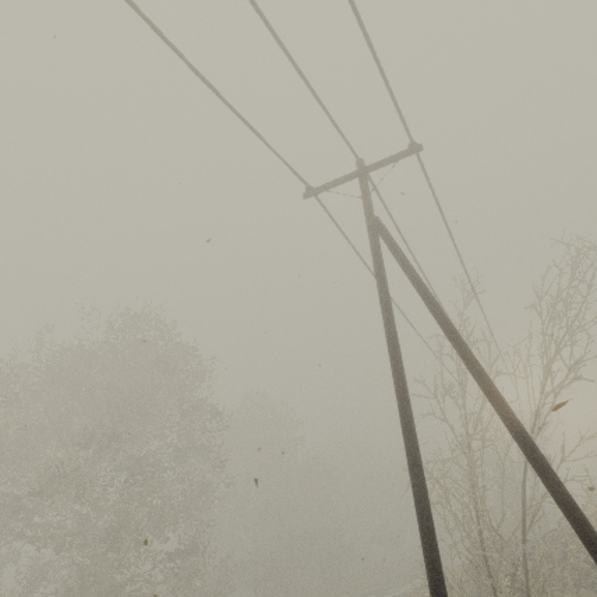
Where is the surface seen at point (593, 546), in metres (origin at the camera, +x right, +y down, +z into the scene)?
(4.09, 3.45, 5.63)

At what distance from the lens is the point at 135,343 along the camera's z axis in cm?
2769

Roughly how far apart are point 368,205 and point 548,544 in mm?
23378

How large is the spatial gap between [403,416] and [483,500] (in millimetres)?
6869

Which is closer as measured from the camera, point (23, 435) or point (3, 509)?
point (3, 509)

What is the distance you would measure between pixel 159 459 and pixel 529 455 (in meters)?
23.1

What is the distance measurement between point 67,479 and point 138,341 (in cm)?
998

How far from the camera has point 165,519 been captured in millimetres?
23050

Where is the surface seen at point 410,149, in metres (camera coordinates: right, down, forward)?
(2.52, -3.21, 9.61)

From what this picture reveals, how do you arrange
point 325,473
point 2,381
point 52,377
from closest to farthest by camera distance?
point 2,381 < point 52,377 < point 325,473

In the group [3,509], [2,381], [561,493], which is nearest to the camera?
[561,493]

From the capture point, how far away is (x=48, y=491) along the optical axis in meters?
21.4

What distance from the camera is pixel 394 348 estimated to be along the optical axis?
8242 mm

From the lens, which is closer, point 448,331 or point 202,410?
point 448,331

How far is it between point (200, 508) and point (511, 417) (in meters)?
27.1

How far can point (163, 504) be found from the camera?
26277 millimetres

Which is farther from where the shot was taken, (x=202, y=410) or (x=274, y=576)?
(x=274, y=576)
